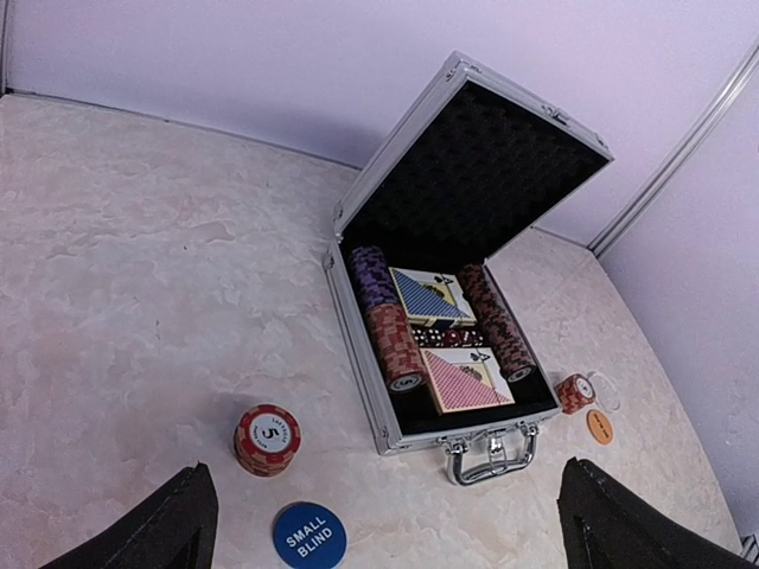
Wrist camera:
The side of the gripper that the silver case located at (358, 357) is on is the left.
Along the tool axis, the silver case sits beyond the tool tip by 8.7 in.
